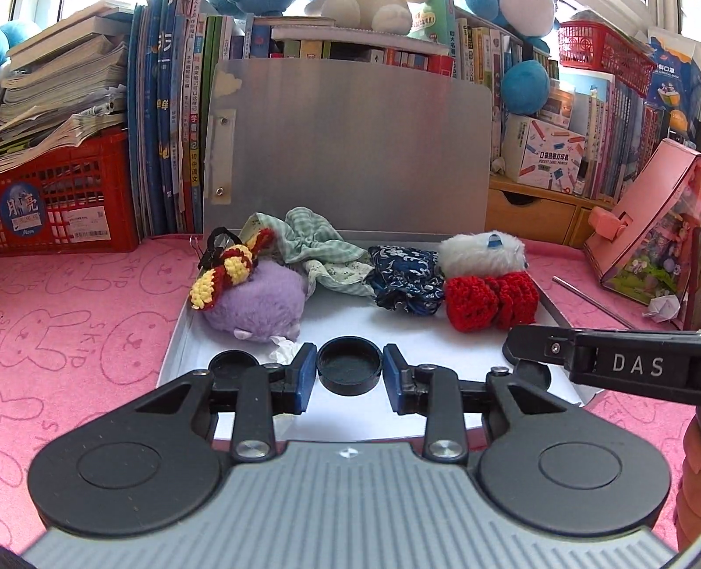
Between point 303,86 and point 556,205, the one lying at greater depth is point 556,205.
Point 200,130 lies at roughly 31 cm from the camera.
Looking through the camera, point 115,58 is about 21 cm away.
The depth of point 371,303 is 28 cm.
From the viewpoint of this photo, point 564,110 is 35 cm away.
Point 563,100 appears at a camera distance of 35 cm.
